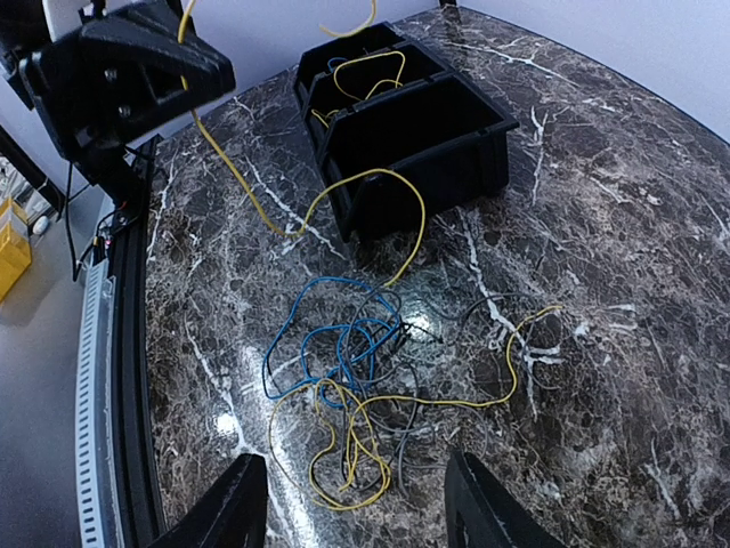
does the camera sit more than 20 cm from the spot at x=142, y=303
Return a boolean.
true
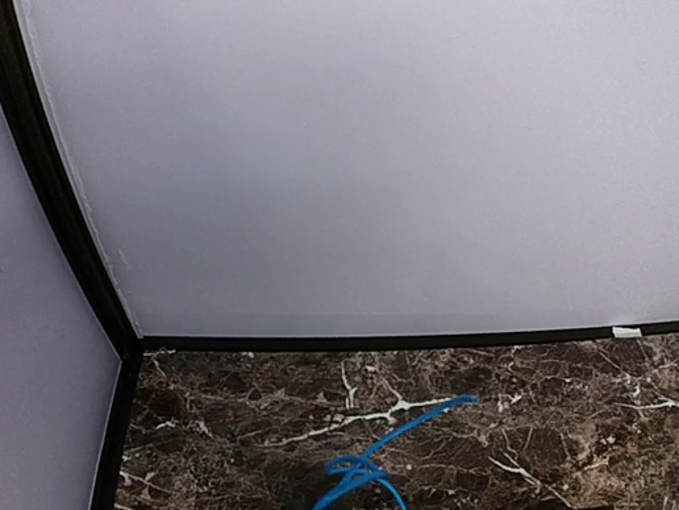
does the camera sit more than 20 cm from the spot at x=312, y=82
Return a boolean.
true
